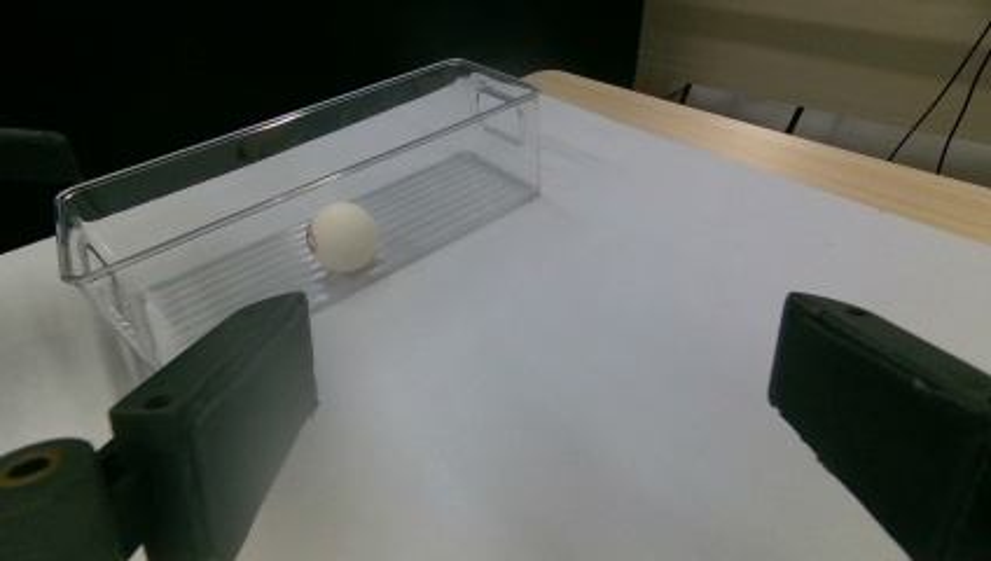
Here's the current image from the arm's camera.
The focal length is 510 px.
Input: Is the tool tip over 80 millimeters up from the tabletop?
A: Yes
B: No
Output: A: Yes
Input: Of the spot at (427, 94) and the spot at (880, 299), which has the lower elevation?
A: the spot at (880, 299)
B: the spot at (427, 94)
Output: A: the spot at (880, 299)
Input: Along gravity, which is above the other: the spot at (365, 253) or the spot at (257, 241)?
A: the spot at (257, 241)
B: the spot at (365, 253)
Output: A: the spot at (257, 241)
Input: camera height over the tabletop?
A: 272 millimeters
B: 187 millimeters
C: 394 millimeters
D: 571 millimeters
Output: B: 187 millimeters
